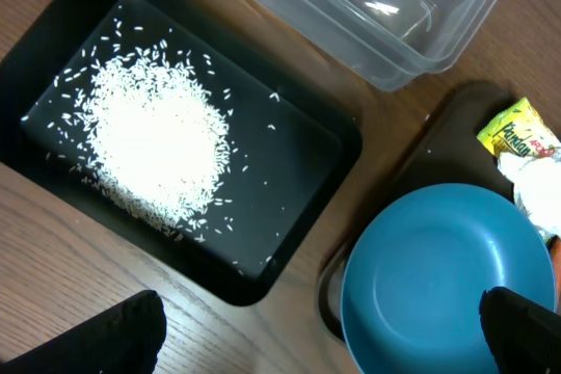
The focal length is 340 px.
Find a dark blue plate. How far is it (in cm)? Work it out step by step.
Pixel: (450, 244)
Edges: (345, 278), (554, 278)
Size in pixels = 554 − 345 = 209 px
Physical size ≈ 19.1 cm
Depth = focal length × physical size / size in pixels = 340 × 19.1 / 209 = 31.1 cm
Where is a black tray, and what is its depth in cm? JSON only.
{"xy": [300, 156], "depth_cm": 32.5}
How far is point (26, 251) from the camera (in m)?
0.290
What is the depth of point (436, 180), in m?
0.343
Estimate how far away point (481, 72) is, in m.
0.357
